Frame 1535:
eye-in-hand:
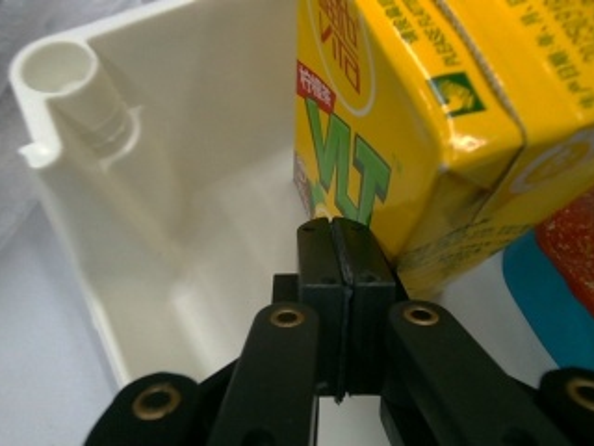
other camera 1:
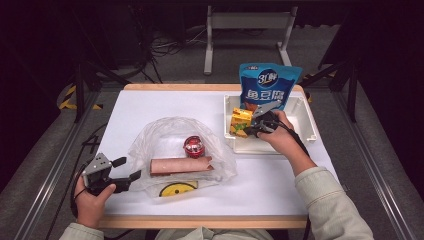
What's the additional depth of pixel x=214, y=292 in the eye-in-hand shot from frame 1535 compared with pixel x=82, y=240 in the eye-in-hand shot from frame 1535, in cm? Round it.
4 centimeters more distance.
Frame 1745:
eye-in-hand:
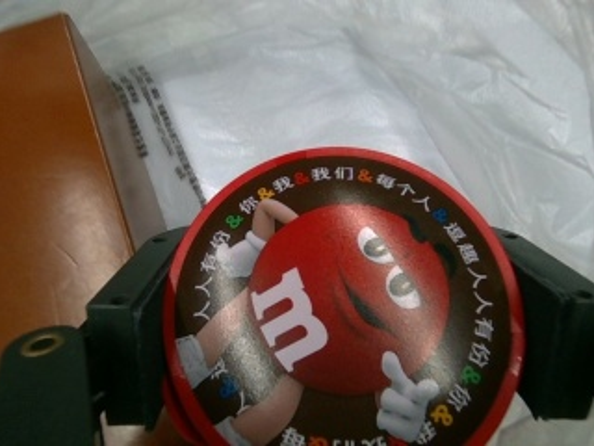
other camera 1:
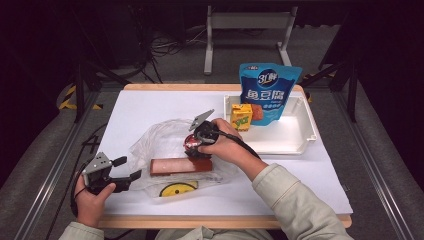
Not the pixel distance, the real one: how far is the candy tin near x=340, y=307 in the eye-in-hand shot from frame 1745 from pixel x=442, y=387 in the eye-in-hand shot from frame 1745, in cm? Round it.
Around 2 centimeters.
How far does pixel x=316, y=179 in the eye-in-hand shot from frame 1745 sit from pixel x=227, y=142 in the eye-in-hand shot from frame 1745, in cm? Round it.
~11 centimeters
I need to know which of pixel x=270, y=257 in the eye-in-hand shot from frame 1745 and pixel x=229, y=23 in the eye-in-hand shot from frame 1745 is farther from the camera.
Looks like pixel x=229, y=23 in the eye-in-hand shot from frame 1745.
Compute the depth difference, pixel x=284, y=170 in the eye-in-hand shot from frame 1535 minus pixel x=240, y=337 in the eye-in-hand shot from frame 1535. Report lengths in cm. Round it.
Around 3 centimeters, I think.
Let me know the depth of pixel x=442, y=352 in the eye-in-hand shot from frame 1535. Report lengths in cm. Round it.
Looks like 6 centimeters.
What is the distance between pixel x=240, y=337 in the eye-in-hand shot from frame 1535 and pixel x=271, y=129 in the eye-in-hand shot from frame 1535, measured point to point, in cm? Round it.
My estimate is 8 centimeters.
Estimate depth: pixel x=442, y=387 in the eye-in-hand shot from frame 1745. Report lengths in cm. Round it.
I'd estimate 7 centimeters.
